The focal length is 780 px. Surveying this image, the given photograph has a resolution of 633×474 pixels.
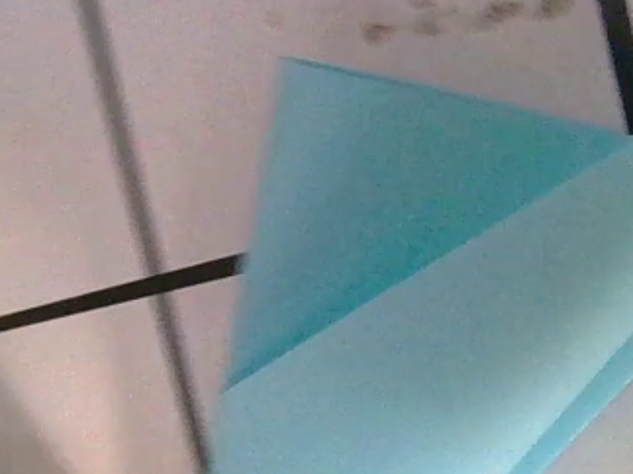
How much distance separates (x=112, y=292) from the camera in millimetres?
172

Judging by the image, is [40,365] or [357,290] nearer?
[357,290]

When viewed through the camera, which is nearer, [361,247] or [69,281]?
[361,247]

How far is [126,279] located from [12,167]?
43mm

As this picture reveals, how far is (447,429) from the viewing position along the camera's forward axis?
120 mm

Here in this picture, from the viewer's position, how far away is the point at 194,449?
0.539 ft

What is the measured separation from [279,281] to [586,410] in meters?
0.06

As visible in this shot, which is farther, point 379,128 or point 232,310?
point 232,310

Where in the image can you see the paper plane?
[443, 355]

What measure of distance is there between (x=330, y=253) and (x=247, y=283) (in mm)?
20

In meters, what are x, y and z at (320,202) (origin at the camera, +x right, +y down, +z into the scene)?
(0.001, -0.006, 0.138)

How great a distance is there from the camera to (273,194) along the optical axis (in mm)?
144

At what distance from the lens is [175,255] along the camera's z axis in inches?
6.32

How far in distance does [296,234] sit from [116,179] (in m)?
0.05

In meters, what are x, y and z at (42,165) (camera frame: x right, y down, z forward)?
(-0.063, -0.016, 0.180)

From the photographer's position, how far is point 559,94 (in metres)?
0.12

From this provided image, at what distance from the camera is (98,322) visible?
6.92 inches

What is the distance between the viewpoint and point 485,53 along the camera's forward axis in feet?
0.40
